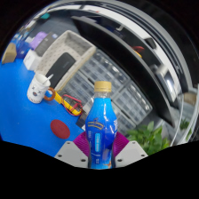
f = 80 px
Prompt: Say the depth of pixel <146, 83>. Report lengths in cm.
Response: Roughly 44.0 cm from the viewpoint.

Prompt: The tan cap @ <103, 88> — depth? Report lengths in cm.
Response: Roughly 10.7 cm from the viewpoint.

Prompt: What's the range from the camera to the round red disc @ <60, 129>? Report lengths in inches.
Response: Somewhere near 10.0 in.

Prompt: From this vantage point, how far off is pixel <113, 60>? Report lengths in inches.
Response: Close to 22.6 in.

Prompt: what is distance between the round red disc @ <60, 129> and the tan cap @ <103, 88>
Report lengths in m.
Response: approx 0.250 m

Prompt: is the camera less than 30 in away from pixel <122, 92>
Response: yes

